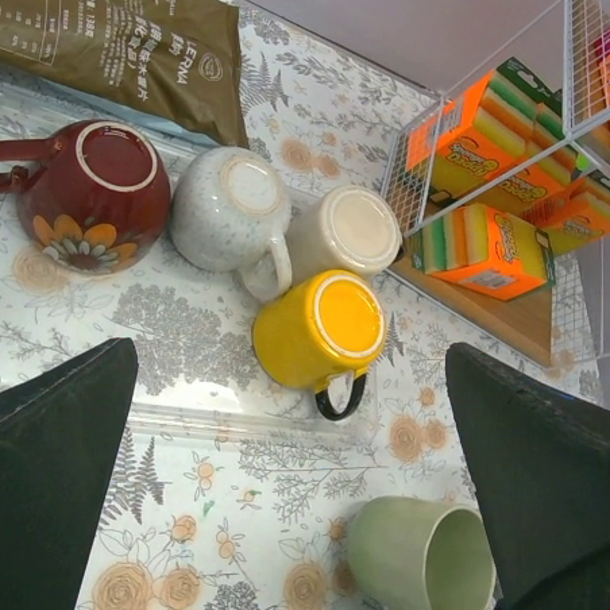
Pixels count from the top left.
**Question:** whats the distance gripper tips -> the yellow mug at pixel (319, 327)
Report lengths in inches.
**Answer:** Around 10.1 in.

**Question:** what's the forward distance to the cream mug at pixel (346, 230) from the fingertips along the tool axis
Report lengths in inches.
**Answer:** Around 9.6 in.

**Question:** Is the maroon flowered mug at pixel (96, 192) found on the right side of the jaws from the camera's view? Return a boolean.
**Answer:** False

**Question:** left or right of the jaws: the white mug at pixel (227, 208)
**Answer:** Left.

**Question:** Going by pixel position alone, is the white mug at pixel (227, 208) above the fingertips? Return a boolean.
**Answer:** True.

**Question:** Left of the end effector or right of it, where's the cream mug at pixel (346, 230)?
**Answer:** Right.

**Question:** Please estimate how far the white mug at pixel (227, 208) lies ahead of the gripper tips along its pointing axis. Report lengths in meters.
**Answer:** Around 0.219 m.

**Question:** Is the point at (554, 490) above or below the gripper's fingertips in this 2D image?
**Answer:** Below.

